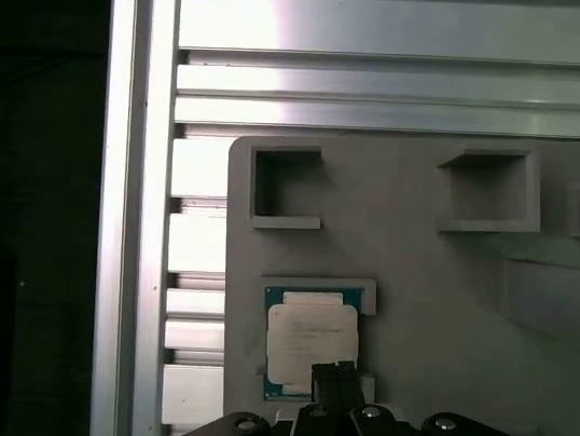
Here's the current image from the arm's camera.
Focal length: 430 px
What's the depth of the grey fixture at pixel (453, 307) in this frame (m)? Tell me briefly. The camera is separated from the grey fixture at pixel (453, 307) by 0.216m.
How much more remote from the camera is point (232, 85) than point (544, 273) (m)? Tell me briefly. With point (544, 273) set to zero depth, point (232, 85) sits at 0.054m.
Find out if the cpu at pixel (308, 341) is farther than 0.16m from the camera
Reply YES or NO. YES
